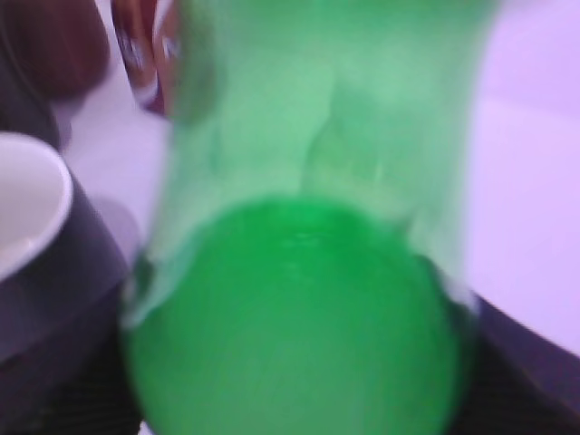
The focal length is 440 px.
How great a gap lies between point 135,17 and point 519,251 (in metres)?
0.232

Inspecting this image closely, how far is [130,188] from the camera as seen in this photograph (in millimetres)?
240

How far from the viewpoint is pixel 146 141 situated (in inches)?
10.34

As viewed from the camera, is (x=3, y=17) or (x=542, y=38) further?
(x=542, y=38)

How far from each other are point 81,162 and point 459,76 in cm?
24.6

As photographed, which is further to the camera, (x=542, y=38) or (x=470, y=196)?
(x=542, y=38)

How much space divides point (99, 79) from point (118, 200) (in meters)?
0.107

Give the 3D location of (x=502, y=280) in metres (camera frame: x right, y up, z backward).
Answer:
(0.097, -0.037, -0.206)

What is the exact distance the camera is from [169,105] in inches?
10.83

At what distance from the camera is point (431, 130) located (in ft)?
0.891

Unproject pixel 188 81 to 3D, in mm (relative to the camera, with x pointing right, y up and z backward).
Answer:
(-65, 76, -283)

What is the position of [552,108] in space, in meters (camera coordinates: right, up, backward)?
(0.165, 0.059, -0.284)

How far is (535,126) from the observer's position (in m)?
0.273

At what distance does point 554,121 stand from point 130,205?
254 mm

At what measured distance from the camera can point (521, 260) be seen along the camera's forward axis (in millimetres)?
213

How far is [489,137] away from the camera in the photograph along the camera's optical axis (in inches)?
10.50

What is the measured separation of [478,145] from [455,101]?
4.1 centimetres

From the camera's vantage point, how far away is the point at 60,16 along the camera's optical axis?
0.256 m

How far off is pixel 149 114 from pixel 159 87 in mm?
20

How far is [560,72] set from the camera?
0.308 m
